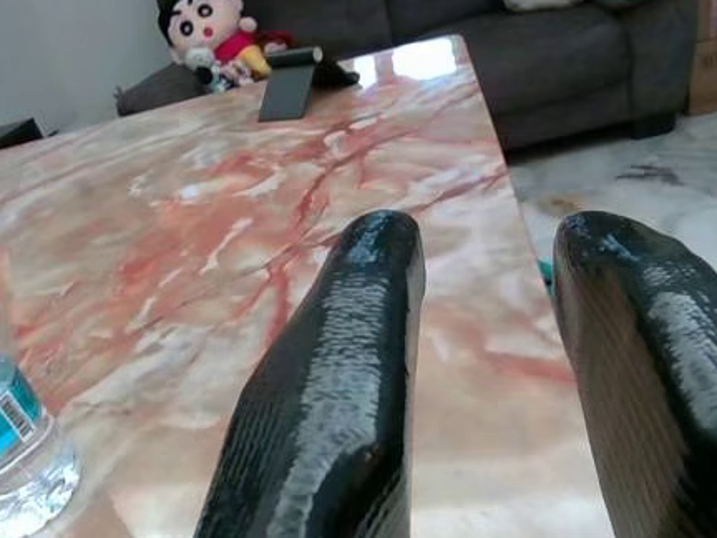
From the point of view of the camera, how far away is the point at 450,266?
0.37 meters

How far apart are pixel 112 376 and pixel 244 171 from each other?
28.2 centimetres

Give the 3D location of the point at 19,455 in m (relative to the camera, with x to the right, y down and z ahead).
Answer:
(-0.134, 0.074, 0.271)

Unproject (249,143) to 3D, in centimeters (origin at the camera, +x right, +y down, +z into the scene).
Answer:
(-11.0, -12.6, 68.1)

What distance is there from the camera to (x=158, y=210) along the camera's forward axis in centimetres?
58.9

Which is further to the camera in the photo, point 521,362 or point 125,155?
point 125,155

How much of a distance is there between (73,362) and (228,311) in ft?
0.31

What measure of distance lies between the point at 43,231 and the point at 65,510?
393 mm

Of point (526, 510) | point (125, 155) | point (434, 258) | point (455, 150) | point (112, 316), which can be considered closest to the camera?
point (526, 510)

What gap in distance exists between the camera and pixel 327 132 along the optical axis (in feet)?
2.12

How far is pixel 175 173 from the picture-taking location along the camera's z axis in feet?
2.19

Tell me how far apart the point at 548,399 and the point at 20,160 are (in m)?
0.86

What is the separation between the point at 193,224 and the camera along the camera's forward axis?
21.06 inches

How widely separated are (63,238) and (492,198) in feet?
1.25

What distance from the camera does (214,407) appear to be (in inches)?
12.77

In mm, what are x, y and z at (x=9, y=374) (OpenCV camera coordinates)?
(-140, 42, 275)

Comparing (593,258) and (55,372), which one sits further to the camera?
(55,372)

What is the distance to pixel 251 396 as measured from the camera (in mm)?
64

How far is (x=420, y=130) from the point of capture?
0.57 m

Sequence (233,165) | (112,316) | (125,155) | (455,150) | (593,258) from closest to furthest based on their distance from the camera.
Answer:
1. (593,258)
2. (112,316)
3. (455,150)
4. (233,165)
5. (125,155)

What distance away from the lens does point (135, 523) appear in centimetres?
27.5

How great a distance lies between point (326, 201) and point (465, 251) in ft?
0.49

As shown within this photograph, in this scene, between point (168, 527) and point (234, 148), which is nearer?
point (168, 527)
